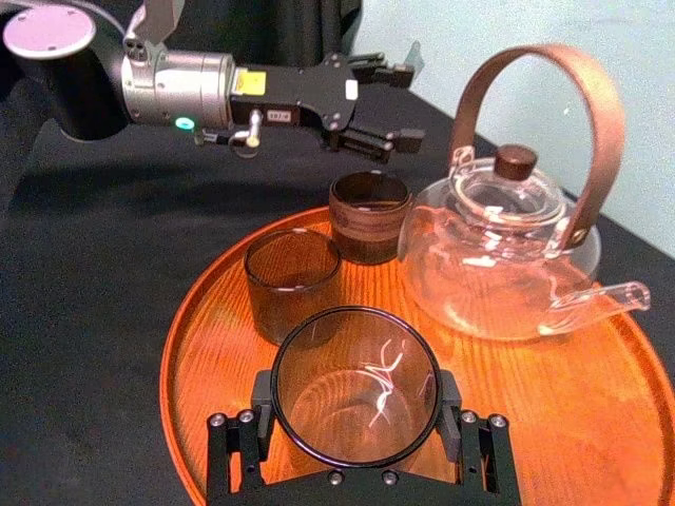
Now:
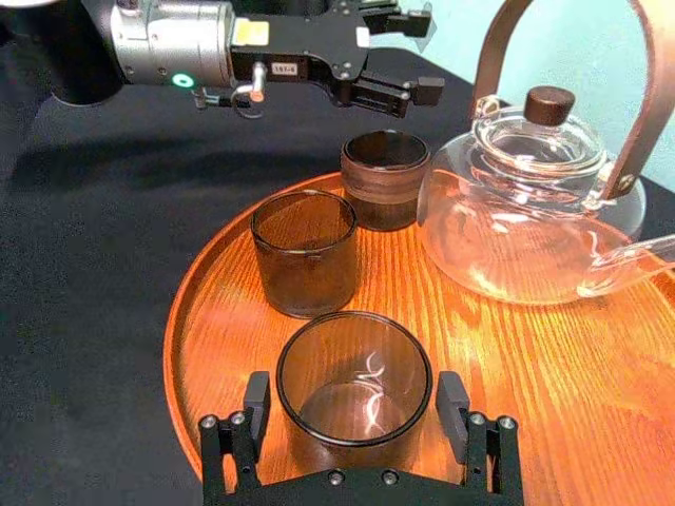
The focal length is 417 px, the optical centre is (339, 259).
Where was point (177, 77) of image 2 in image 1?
[180, 120]
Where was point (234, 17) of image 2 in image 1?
[234, 67]
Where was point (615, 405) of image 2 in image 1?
[569, 434]
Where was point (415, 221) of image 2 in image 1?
[396, 257]
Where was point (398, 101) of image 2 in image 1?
[381, 150]
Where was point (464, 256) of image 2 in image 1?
[440, 293]
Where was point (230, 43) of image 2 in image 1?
[230, 92]
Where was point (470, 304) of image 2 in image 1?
[444, 338]
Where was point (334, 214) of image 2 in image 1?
[321, 251]
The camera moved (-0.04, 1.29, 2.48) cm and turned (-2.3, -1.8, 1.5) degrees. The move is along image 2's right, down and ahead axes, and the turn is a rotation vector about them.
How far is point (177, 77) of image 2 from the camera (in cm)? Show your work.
Same point in image 1: (180, 120)
Lens distortion: small
With the camera's turn undone = (180, 120) rotated by (2.3, 1.8, -1.5) degrees = (189, 107)
Disparity in y = 107 - 77 = 30 px
Pixels from centre = 107 - 259 = -152 px
Depth = (focal length * move down - pixels from centre * move ahead) / disparity = (417 * 1.29 - (-152) * 2.48) / 30 = (537.93 - (-376.96)) / 30 = 914.89 / 30 = 30.5 cm
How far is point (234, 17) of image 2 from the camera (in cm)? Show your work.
Same point in image 1: (234, 67)
Lens distortion: small
With the camera's turn undone = (234, 67) rotated by (2.3, 1.8, -1.5) degrees = (241, 51)
Disparity in y = 51 - 17 = 34 px
Pixels from centre = 51 - 259 = -208 px
Depth = (focal length * move down - pixels from centre * move ahead) / disparity = (417 * 1.29 - (-208) * 2.48) / 34 = (537.93 - (-515.84)) / 34 = 1053.77 / 34 = 31.0 cm
